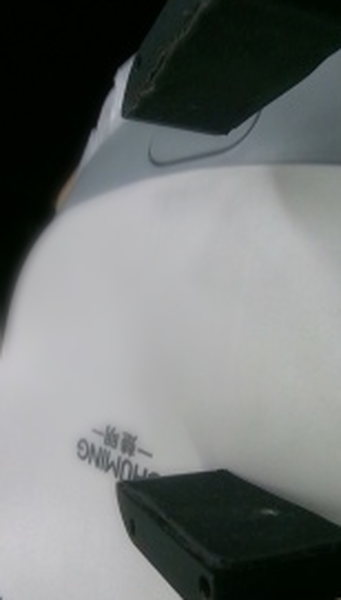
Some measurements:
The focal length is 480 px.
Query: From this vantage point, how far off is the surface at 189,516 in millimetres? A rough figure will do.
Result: Around 78 millimetres
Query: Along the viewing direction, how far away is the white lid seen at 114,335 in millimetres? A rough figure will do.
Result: Around 139 millimetres
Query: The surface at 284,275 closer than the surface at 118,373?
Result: Yes
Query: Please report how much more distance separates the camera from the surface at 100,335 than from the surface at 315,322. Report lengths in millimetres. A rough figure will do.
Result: Around 54 millimetres
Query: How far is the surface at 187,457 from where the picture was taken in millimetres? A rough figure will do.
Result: Around 104 millimetres
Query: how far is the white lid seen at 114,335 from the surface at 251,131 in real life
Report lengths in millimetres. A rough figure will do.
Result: Around 66 millimetres
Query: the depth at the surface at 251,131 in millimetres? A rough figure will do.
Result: Around 106 millimetres
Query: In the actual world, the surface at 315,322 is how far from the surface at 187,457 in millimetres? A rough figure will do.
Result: Around 40 millimetres
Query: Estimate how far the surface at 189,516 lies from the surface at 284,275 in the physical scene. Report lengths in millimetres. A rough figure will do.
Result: Around 56 millimetres
